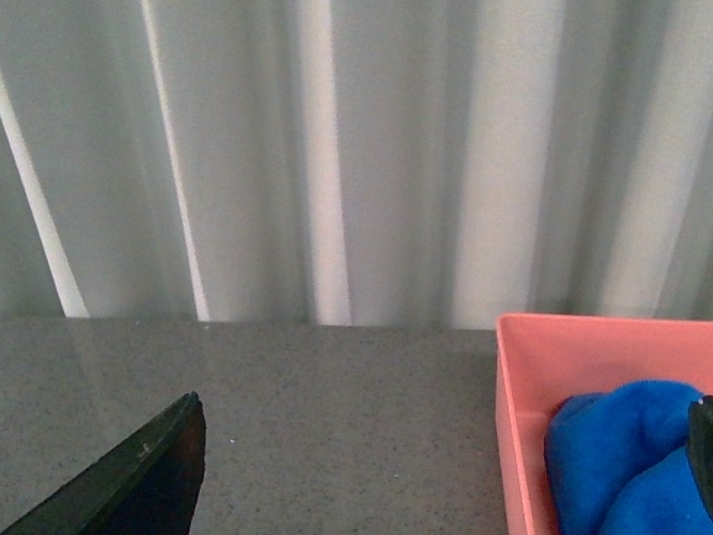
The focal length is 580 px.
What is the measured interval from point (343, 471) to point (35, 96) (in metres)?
0.456

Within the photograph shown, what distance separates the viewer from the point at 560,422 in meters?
0.431

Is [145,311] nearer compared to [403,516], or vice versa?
[403,516]

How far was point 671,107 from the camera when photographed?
50.1 cm

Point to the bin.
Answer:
(621, 343)

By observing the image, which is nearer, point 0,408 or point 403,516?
point 403,516

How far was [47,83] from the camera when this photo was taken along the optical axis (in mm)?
574

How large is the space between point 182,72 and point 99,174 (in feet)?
0.523

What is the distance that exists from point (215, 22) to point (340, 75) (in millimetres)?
124

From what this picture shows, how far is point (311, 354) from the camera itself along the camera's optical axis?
619 mm

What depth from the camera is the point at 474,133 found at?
552 millimetres

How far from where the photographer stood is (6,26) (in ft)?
1.775

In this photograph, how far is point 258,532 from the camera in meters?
0.423

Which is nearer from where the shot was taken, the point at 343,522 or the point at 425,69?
the point at 343,522

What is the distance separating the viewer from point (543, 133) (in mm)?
534

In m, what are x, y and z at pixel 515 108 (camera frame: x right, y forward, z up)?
(0.146, 0.528, 0.146)

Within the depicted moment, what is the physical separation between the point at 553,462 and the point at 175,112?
45.7 centimetres

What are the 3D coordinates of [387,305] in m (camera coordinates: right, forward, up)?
(0.036, 0.667, -0.044)
